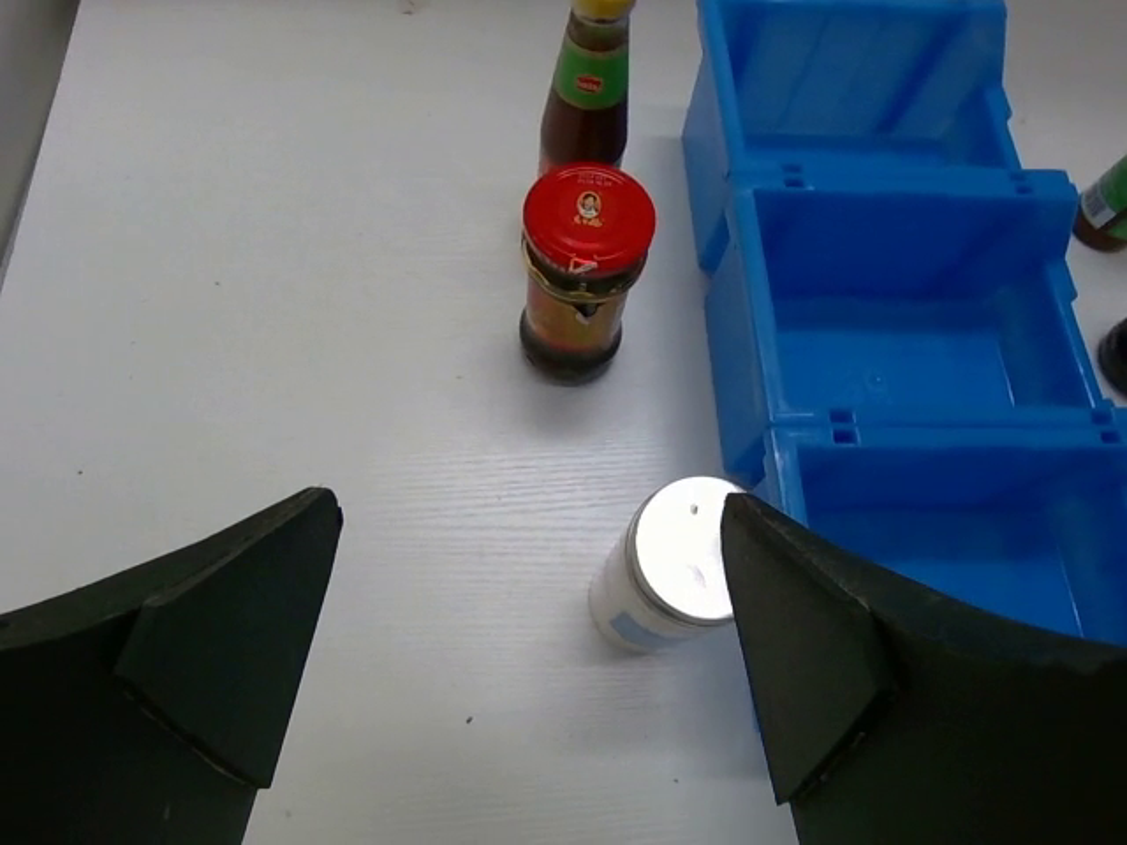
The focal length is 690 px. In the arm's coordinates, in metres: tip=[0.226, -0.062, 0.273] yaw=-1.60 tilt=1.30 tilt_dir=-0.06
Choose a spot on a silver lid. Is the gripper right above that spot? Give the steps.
Silver lid: at (678, 558)
Spot straight below the gripper: (496, 646)
Error right in the picture ≈ 0.066 m
Error up in the picture ≈ 0.017 m
Picture right, in the arm's axes = (cos(yaw), sin(yaw)) = (cos(-1.60), sin(-1.60)) = (-0.029, -1.000)
Picture up, in the arm's axes = (-sin(yaw), cos(yaw)) = (1.000, -0.029)
Move = error right × picture right + error up × picture up = 0.066 × (-0.029, -1.000) + 0.017 × (1.000, -0.029) = (0.015, -0.066) m
Goal = tip + move = (0.226, -0.062) + (0.015, -0.066) = (0.241, -0.128) m
Length of the move = √(0.015² + (-0.066)²) = 0.068 m
Lined up (within 0.02 m)? 0.068 ≥ 0.02, so no
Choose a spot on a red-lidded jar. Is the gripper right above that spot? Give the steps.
Red-lidded jar: at (589, 215)
Spot straight below the gripper: (496, 646)
Error right in the picture ≈ 0.035 m
Error up in the picture ≈ 0.187 m
Picture right, in the arm's axes = (cos(yaw), sin(yaw)) = (cos(-1.60), sin(-1.60)) = (-0.029, -1.000)
Picture up, in the arm's axes = (-sin(yaw), cos(yaw)) = (1.000, -0.029)
Move = error right × picture right + error up × picture up = 0.035 × (-0.029, -1.000) + 0.187 × (1.000, -0.029) = (0.186, -0.040) m
Goal = tip + move = (0.226, -0.062) + (0.186, -0.040) = (0.412, -0.102) m
Length of the move = √(0.186² + (-0.040)²) = 0.190 m
Lined up (within 0.02 m)? 0.190 ≥ 0.02, so no
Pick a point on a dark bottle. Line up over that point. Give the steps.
Dark bottle: at (585, 113)
Spot straight below the gripper: (496, 646)
Error right in the picture ≈ 0.035 m
Error up in the picture ≈ 0.267 m
Picture right, in the arm's axes = (cos(yaw), sin(yaw)) = (cos(-1.60), sin(-1.60)) = (-0.029, -1.000)
Picture up, in the arm's axes = (-sin(yaw), cos(yaw)) = (1.000, -0.029)
Move = error right × picture right + error up × picture up = 0.035 × (-0.029, -1.000) + 0.267 × (1.000, -0.029) = (0.266, -0.043) m
Goal = tip + move = (0.226, -0.062) + (0.266, -0.043) = (0.492, -0.105) m
Length of the move = √(0.266² + (-0.043)²) = 0.269 m
Lined up before moving (within 0.02 m)? 0.269 ≥ 0.02, so no
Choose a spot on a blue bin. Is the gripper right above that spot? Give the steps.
Blue bin: at (870, 300)
Spot straight below the gripper: (496, 646)
Error right in the picture ≈ 0.255 m
Error up in the picture ≈ 0.237 m
Picture right, in the arm's axes = (cos(yaw), sin(yaw)) = (cos(-1.60), sin(-1.60)) = (-0.029, -1.000)
Picture up, in the arm's axes = (-sin(yaw), cos(yaw)) = (1.000, -0.029)
Move = error right × picture right + error up × picture up = 0.255 × (-0.029, -1.000) + 0.237 × (1.000, -0.029) = (0.230, -0.262) m
Goal = tip + move = (0.226, -0.062) + (0.230, -0.262) = (0.456, -0.324) m
Length of the move = √(0.230² + (-0.262)²) = 0.349 m
Lined up (within 0.02 m)? 0.349 ≥ 0.02, so no
